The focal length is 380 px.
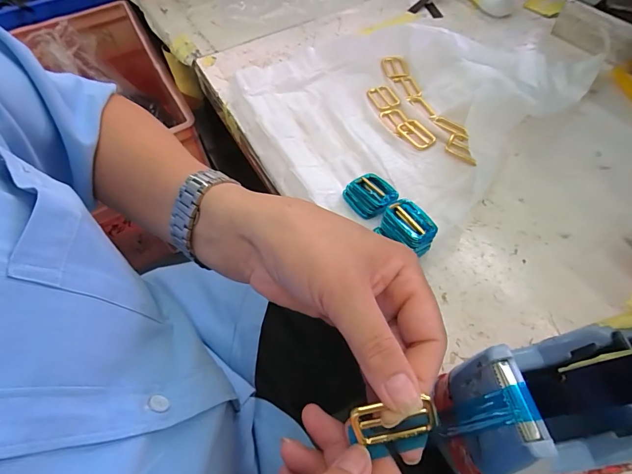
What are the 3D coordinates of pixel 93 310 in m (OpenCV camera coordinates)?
(-0.114, 0.038, 0.194)

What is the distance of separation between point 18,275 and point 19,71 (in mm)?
174

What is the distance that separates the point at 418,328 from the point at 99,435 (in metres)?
0.17

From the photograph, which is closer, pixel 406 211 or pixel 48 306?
pixel 48 306

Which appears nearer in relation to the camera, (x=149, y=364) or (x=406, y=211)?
(x=149, y=364)

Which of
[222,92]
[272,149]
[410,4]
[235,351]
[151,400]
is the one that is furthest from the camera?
[410,4]

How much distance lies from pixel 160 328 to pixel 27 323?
0.09 metres

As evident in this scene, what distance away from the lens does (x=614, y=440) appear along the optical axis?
20.6 centimetres

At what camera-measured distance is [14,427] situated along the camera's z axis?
0.15m

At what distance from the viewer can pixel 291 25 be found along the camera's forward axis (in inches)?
24.07

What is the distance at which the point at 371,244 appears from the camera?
0.22 metres

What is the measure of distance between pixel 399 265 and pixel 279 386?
0.680 feet

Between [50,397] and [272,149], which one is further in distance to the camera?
[272,149]

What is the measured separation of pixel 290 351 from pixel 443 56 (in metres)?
0.42

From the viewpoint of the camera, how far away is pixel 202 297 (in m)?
0.39

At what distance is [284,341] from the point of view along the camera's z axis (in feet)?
1.26

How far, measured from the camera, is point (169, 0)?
68.4 centimetres

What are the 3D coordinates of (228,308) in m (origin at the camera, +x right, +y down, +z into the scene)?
(-0.088, 0.072, 0.381)

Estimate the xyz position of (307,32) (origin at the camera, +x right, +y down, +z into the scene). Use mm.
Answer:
(-14, -329, 607)

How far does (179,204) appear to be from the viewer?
251 mm

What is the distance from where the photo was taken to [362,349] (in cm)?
19.2

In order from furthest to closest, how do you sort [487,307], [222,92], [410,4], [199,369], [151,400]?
1. [410,4]
2. [222,92]
3. [487,307]
4. [199,369]
5. [151,400]

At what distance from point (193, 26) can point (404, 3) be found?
352mm
